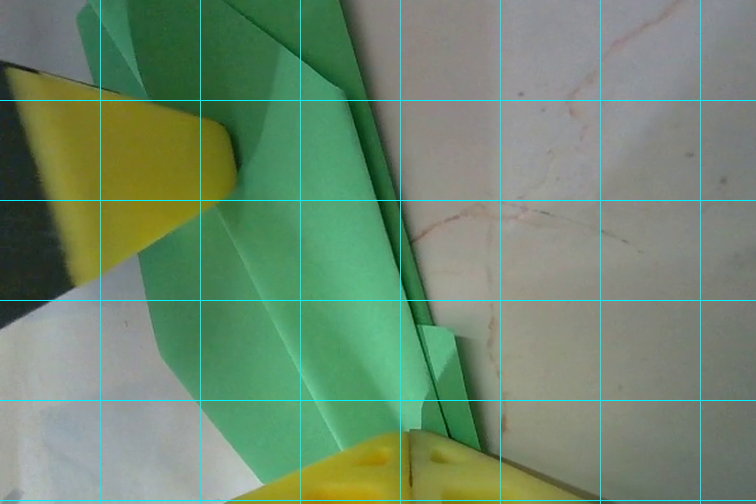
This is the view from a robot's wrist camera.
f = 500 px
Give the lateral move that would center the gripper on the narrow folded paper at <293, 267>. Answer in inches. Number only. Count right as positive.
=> -1.0
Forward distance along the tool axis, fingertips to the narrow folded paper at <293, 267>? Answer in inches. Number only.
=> 1.0
